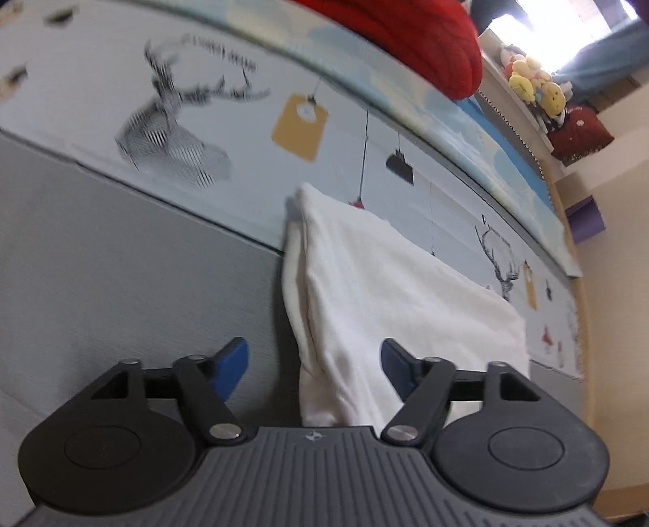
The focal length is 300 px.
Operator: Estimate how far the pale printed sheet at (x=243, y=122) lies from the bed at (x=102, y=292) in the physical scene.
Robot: Roughly 237 mm.
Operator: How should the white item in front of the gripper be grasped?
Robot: Pinch a folded edge gently.
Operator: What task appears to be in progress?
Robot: The gripper appears to be handling or folding a piece of fabric.
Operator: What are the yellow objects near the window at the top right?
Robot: They appear to be yellow plush toys.
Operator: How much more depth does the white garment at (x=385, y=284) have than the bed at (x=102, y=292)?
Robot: Roughly 119 mm.
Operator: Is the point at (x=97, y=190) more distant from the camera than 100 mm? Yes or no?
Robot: Yes.
